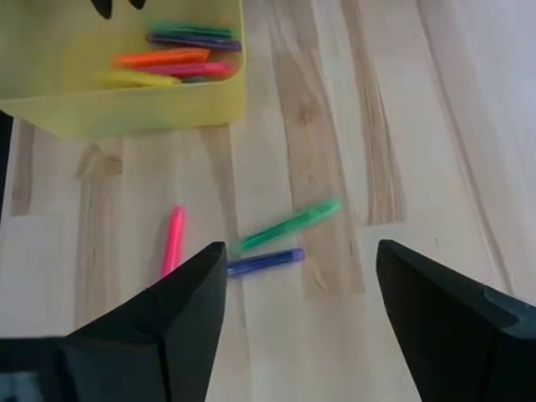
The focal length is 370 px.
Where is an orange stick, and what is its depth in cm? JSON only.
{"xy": [183, 55], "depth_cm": 31.9}
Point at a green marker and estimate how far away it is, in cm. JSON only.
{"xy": [319, 211], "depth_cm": 27.7}
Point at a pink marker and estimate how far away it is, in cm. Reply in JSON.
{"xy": [171, 257], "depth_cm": 26.9}
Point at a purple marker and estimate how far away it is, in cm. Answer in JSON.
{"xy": [246, 266], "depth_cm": 26.7}
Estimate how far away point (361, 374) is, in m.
0.244
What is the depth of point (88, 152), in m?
0.303
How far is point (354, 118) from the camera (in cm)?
30.4
